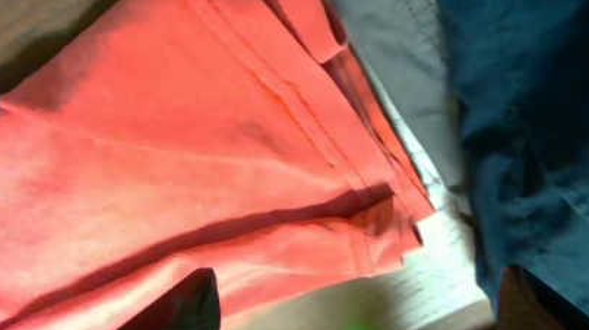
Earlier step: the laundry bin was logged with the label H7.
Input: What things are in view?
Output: Coral-red cloth, dark blue fabric, greyish fabric, gripper tips
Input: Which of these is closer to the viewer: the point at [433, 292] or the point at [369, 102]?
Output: point at [369, 102]
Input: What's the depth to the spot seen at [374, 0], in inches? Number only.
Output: 5.9
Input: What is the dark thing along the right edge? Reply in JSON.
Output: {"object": "dark blue fabric"}
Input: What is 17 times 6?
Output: 102
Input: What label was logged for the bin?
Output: The bin was logged with the label H7.
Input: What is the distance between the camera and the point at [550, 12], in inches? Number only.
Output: 5.4
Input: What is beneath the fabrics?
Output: The fabrics are lying on a wooden-looking surface.
